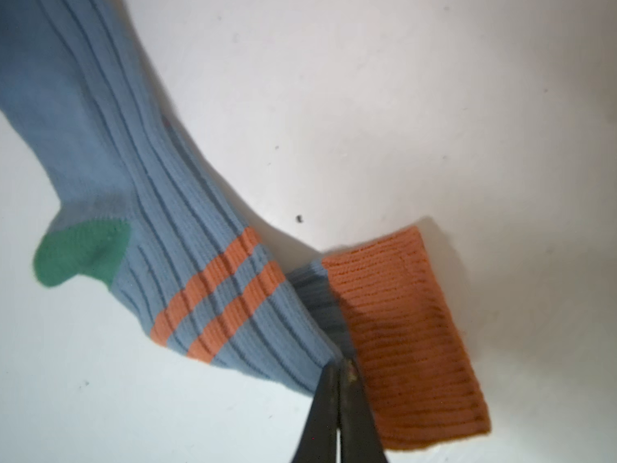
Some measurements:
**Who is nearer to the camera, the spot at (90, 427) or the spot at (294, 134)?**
The spot at (294, 134)

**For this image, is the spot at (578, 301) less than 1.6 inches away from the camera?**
No

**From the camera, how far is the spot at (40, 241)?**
5.2 inches

